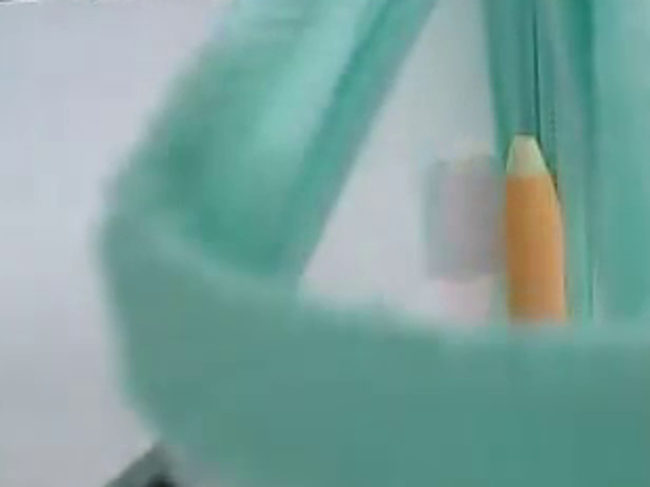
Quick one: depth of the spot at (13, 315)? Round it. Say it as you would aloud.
thirty-four centimetres

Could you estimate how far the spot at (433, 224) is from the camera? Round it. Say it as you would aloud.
thirty-six centimetres

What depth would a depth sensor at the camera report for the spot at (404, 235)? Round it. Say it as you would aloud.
thirty-five centimetres

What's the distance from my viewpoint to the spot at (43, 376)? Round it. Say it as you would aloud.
thirty-two centimetres

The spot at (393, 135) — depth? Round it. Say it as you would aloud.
thirty-nine centimetres

